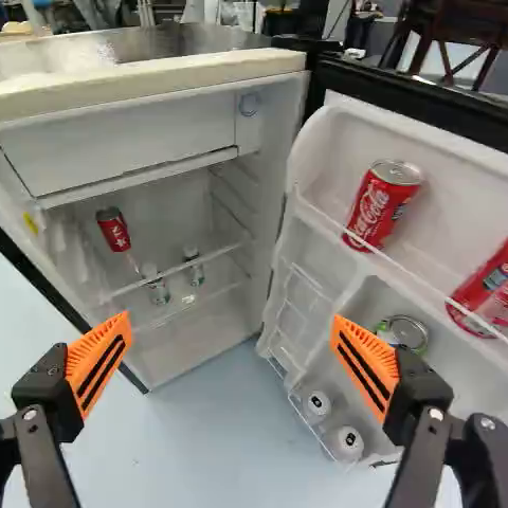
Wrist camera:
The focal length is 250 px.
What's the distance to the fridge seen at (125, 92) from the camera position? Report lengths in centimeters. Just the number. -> 25.7
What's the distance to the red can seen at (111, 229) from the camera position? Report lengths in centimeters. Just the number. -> 58.1
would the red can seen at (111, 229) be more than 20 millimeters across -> Yes.
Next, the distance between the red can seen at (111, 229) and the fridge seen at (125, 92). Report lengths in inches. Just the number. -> 14.9
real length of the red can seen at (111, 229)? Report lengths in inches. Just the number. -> 4.3
